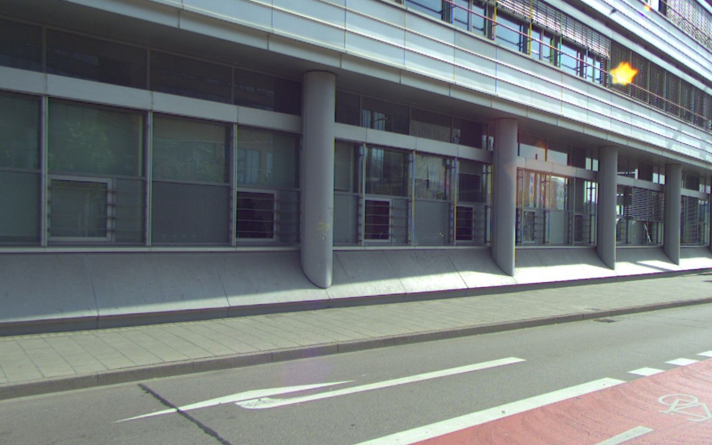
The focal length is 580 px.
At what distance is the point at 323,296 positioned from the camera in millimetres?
10671

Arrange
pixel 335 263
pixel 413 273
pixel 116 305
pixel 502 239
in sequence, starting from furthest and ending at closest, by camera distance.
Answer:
pixel 502 239
pixel 413 273
pixel 335 263
pixel 116 305

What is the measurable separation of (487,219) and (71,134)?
10.1 metres

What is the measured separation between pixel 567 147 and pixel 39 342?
15.8m

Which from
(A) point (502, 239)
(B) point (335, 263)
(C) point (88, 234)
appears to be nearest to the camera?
(C) point (88, 234)

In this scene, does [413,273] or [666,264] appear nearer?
[413,273]

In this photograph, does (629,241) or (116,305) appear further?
(629,241)

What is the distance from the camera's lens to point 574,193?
735 inches

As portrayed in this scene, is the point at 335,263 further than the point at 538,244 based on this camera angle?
No

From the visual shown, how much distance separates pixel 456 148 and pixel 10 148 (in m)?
9.30

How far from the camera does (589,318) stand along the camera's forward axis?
1123 centimetres

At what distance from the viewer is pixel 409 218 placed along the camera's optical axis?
525 inches

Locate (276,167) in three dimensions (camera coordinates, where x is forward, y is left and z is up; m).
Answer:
(11.51, 1.57, 1.04)

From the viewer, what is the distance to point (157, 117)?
9945 millimetres

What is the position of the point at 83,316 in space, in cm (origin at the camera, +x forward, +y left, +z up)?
(819, 380, -127)

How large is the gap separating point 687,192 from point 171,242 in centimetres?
2337

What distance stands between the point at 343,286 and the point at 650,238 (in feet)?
52.8

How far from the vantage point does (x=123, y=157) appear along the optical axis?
380 inches

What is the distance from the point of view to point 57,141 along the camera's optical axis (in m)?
9.12

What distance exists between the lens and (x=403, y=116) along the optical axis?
13359 millimetres

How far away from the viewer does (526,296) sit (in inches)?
523

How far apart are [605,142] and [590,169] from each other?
3.36 ft

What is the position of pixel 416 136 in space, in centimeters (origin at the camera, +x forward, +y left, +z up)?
(1327, -141, 189)
